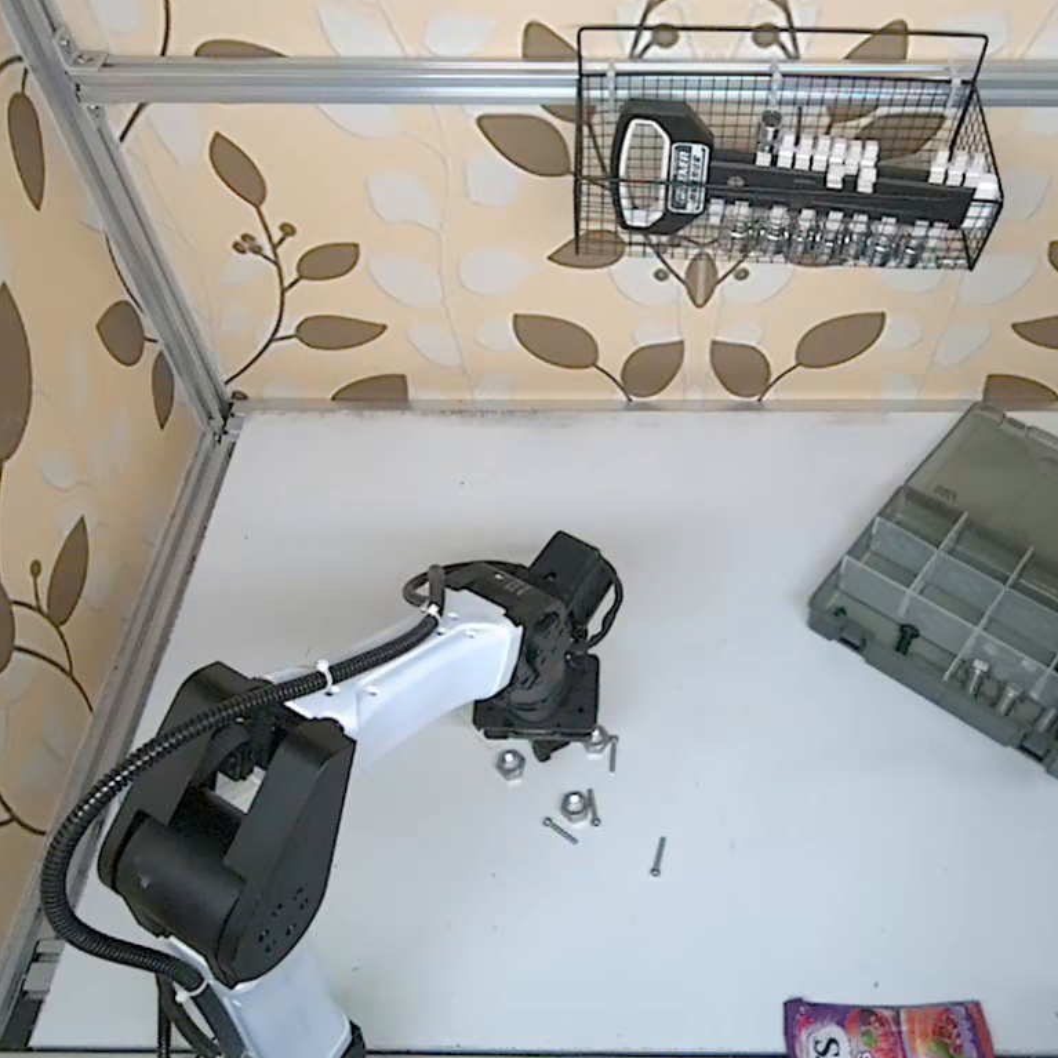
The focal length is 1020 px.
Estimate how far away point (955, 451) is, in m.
1.18
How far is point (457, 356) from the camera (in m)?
1.21
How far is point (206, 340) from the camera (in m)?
1.20
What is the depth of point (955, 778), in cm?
93.0
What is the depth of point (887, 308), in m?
1.16
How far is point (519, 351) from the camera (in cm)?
120.3
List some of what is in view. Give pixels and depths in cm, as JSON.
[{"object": "grey plastic organizer box", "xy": [992, 552], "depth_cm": 106.5}]
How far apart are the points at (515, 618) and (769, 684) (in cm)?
42.4
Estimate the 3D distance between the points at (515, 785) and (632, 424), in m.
0.47
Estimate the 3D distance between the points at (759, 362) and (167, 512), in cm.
72.3
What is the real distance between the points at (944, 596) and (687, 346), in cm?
41.0
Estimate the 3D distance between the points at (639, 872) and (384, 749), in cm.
40.3
